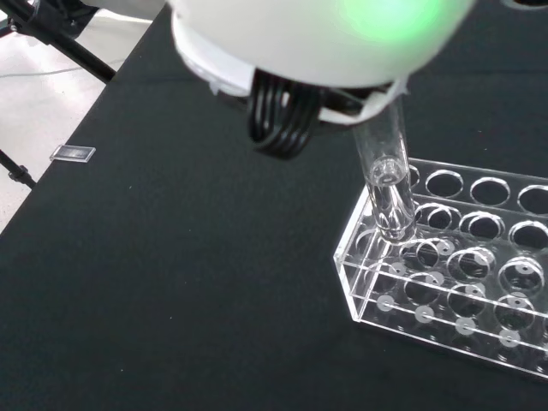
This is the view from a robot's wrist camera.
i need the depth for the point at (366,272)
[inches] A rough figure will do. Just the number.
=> 13
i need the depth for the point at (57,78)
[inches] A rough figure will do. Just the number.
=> 76
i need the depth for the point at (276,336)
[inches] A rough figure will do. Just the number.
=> 13
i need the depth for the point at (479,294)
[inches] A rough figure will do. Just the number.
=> 12
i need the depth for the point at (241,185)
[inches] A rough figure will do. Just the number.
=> 17
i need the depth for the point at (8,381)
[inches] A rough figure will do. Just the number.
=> 15
